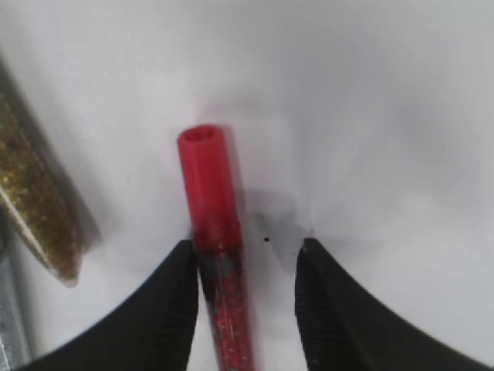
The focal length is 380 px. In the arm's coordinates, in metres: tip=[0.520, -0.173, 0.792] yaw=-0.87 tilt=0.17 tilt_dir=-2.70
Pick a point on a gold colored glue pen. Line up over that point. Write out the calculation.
Gold colored glue pen: pixel (36, 208)
Going straight down, the gripper lands at: (245, 250)
Gap right in the image ≈ -0.055 m
Gap up in the image ≈ 0.023 m
Image right, in the arm's axes = (cos(yaw), sin(yaw)) = (cos(-0.87), sin(-0.87)) = (0.645, -0.764)
Image up, in the arm's axes = (-sin(yaw), cos(yaw)) = (0.764, 0.645)
Move = gap right * image right + gap up * image up = -0.055 * (0.645, -0.764) + 0.023 * (0.764, 0.645) = (-0.018, 0.057) m
Goal = tip + move = (0.520, -0.173) + (-0.018, 0.057) = (0.502, -0.116) m
Length of the move = sqrt((-0.018)^2 + 0.057^2) = 0.060 m
Lined up already (within 0.02 m)? 0.060 >= 0.02, so no
